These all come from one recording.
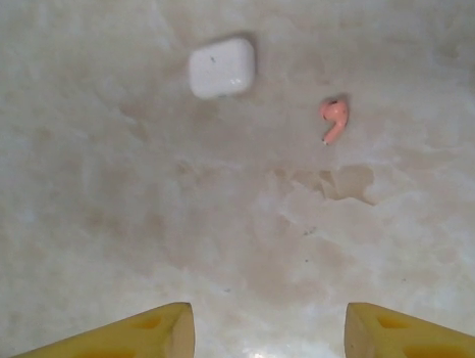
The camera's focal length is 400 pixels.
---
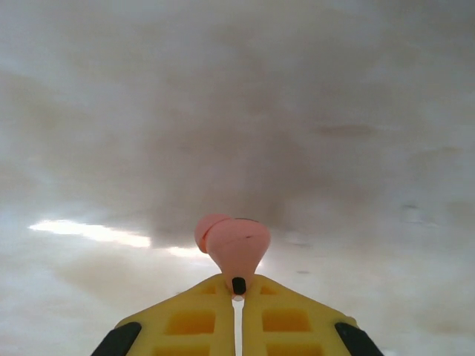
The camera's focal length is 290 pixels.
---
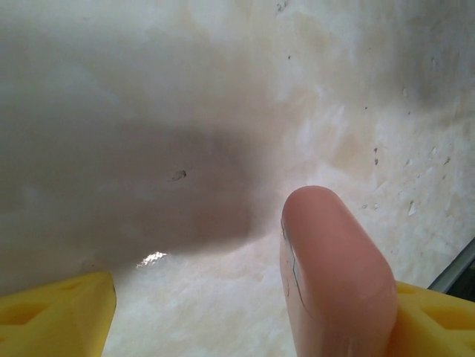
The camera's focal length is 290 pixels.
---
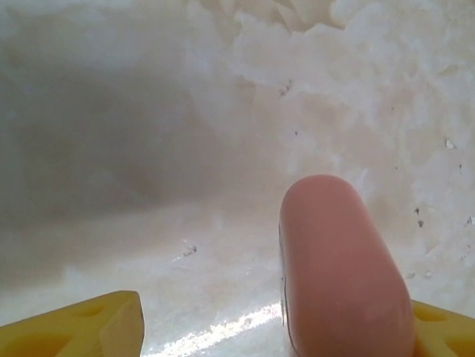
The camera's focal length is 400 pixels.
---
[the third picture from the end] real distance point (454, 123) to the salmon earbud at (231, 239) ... 9.6 centimetres
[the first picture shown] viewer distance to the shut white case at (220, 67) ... 32.0 centimetres
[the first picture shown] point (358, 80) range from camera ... 28.2 centimetres
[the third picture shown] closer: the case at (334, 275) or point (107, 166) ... the case at (334, 275)
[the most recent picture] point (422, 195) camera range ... 22.8 centimetres
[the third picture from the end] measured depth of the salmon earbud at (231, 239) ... 9.6 centimetres
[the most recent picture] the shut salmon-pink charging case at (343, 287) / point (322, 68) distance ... 14.8 centimetres
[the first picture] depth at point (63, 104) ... 45.0 centimetres
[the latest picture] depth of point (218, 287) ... 16.6 centimetres
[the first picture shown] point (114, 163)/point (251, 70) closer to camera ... point (251, 70)
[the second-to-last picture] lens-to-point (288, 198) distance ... 9.9 centimetres
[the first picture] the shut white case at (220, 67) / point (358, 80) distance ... 10.9 centimetres
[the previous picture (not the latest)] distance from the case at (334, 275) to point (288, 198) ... 3.7 centimetres
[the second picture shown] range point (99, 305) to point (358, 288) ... 11.0 centimetres
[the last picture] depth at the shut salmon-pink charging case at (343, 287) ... 6.6 centimetres
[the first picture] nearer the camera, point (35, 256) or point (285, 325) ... point (285, 325)
